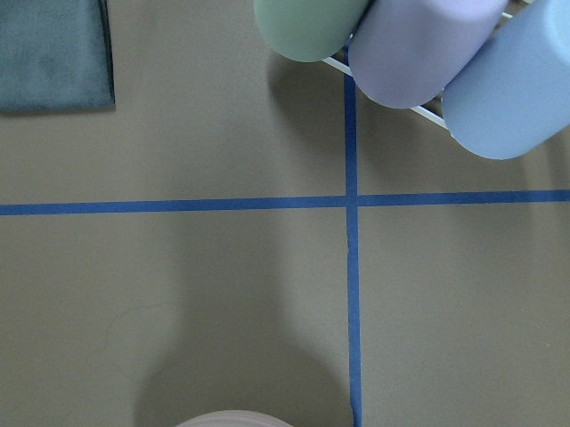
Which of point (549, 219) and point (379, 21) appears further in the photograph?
point (549, 219)

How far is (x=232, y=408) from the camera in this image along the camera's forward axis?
0.375 metres

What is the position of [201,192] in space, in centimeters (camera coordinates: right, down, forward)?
(-7.7, -1.8, 37.7)

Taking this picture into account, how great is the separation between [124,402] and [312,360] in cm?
18.0

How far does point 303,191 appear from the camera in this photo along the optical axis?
369mm

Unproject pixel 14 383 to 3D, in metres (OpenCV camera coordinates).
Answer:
(-0.260, 0.165, 0.393)

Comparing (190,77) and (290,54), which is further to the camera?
(190,77)

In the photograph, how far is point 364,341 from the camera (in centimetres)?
36.5

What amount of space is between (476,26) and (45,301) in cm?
41.4

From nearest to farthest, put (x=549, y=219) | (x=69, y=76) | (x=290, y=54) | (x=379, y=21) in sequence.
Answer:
(x=379, y=21)
(x=290, y=54)
(x=549, y=219)
(x=69, y=76)

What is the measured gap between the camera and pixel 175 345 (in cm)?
37.9

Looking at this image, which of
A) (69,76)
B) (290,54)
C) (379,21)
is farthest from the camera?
(69,76)

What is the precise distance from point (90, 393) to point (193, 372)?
0.102 meters

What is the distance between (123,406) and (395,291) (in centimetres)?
27.3

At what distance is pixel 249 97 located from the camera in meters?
0.373

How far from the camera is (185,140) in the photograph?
37.8 cm

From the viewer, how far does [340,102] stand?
36.7cm

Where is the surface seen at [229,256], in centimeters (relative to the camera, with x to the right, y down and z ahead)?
(-5.2, 4.1, 37.5)

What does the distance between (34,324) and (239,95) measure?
0.954 ft

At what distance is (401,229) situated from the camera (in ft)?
1.189

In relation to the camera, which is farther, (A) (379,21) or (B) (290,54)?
(B) (290,54)

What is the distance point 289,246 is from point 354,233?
0.197ft

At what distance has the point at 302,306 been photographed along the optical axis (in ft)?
1.213
